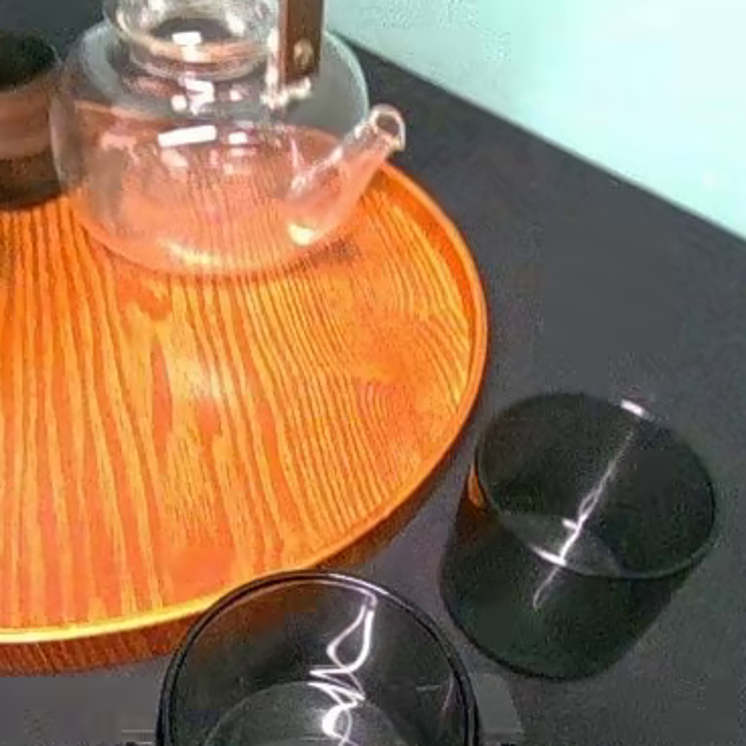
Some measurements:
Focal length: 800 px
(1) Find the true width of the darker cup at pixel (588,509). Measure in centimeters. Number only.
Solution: 6.0
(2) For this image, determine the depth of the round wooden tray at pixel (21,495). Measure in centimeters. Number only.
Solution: 27.5
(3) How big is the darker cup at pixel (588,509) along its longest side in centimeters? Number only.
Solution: 8.4
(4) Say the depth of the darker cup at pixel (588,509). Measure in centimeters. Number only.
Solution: 26.7
